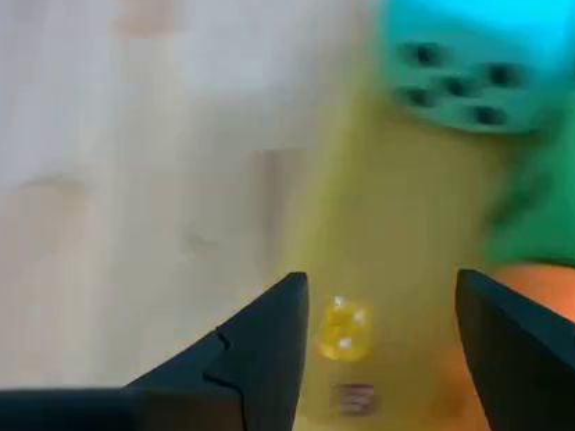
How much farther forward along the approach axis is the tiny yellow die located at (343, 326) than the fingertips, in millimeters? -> around 84 mm
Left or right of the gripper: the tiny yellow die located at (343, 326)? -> left
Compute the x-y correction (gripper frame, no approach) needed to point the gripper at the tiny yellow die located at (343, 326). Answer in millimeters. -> left 13 mm and down 62 mm
